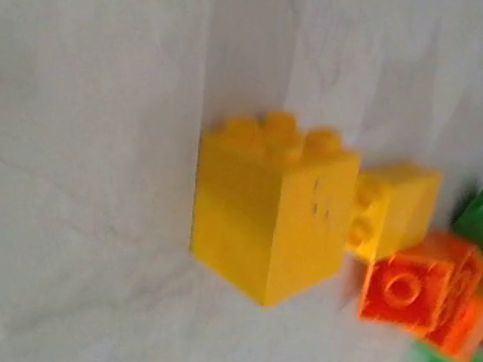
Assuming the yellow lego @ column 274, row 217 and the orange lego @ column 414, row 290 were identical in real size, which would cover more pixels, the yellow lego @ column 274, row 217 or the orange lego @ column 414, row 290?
The yellow lego.
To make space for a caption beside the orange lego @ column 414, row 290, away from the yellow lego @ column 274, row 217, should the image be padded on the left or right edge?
Right.
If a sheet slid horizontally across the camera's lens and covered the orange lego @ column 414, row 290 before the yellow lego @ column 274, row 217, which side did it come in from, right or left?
Right.
